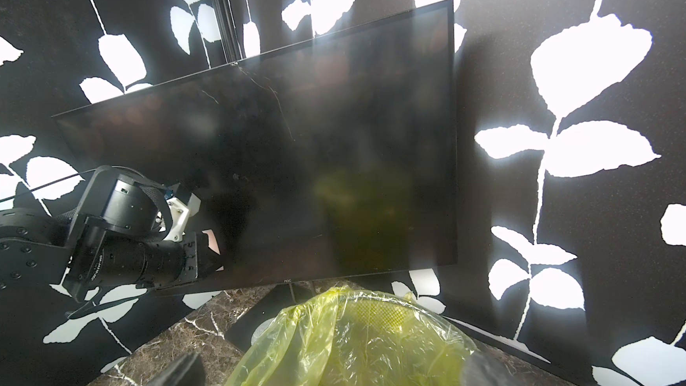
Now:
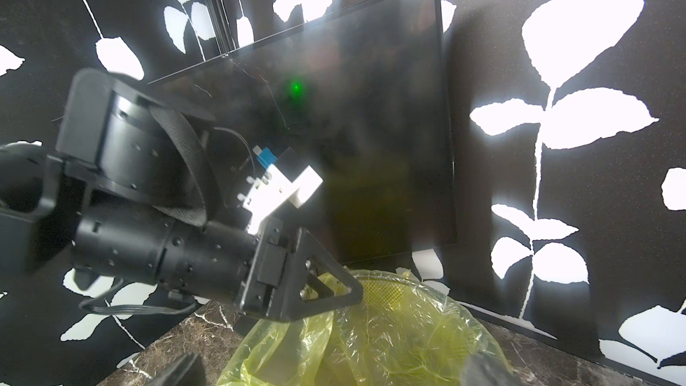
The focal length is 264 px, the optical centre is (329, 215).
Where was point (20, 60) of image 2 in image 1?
[19, 52]
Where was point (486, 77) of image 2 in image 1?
[492, 101]
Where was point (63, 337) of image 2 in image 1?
[46, 340]
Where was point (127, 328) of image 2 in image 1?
[113, 331]
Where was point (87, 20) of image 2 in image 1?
[90, 15]
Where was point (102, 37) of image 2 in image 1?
[105, 33]
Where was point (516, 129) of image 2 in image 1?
[520, 154]
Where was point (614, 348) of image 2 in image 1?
[606, 376]
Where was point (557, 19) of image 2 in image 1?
[566, 50]
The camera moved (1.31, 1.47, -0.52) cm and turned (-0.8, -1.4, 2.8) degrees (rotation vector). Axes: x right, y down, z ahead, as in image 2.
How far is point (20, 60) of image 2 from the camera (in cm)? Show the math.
Match in image 1: (19, 52)
Lens distortion: small, but non-square pixels can throw off triangulation
Depth by eye: about 47.8 cm
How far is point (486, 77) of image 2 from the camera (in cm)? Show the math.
Match in image 1: (492, 101)
Lens distortion: small, but non-square pixels can throw off triangulation
Depth by eye: about 40.3 cm
